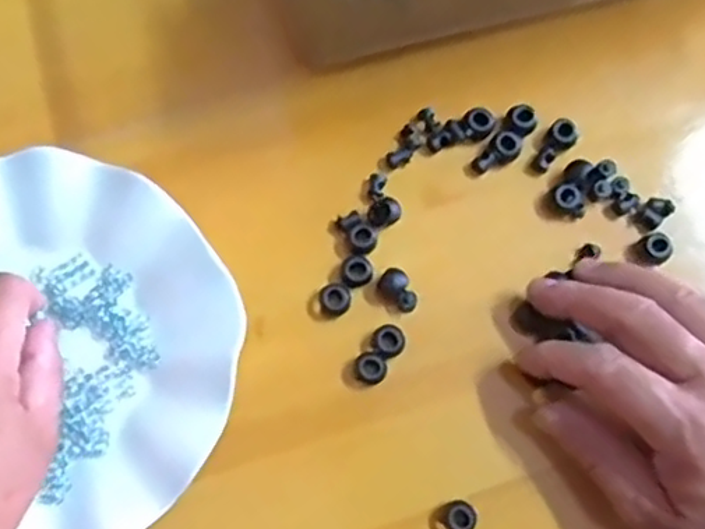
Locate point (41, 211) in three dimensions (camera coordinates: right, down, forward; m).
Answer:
(-0.147, -0.024, 0.380)

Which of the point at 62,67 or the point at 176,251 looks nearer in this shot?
the point at 176,251

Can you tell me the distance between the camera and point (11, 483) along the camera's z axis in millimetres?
300

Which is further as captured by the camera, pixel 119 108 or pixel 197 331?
pixel 119 108

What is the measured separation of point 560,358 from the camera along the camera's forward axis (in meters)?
0.349

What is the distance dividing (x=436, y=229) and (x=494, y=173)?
41mm

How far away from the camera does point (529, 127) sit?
0.401m

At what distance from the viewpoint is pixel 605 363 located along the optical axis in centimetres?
32.9

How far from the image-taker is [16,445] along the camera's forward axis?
0.303m

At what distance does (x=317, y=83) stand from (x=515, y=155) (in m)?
0.104

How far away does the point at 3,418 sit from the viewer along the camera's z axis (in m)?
0.299

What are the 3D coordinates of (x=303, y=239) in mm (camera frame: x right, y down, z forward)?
(-24, -12, 398)

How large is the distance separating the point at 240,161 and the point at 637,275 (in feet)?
0.638

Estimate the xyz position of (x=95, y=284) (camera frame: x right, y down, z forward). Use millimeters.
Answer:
(-122, 10, 381)

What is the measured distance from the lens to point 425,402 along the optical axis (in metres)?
0.384

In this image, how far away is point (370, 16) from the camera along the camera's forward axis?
405 millimetres

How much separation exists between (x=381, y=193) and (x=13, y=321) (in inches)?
6.98

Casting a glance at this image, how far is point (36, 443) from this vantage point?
1.032 ft

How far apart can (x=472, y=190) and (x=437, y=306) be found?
0.199ft

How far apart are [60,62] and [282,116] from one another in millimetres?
117
